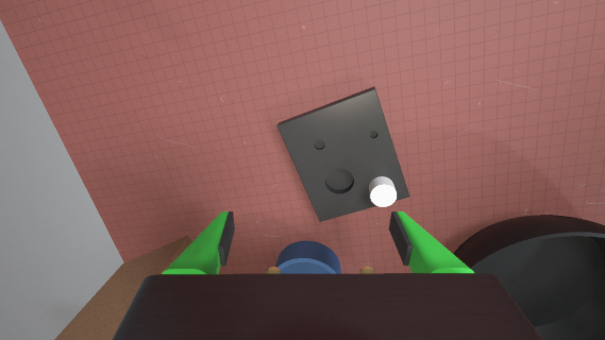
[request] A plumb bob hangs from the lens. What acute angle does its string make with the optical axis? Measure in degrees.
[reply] 25
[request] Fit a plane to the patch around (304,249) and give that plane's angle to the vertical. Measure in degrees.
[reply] 3
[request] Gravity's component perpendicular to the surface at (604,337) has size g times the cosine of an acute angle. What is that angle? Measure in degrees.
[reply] 72
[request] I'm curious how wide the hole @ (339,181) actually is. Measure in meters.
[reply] 0.02
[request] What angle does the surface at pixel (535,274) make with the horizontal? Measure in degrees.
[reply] 0
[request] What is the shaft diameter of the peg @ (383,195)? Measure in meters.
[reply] 0.02
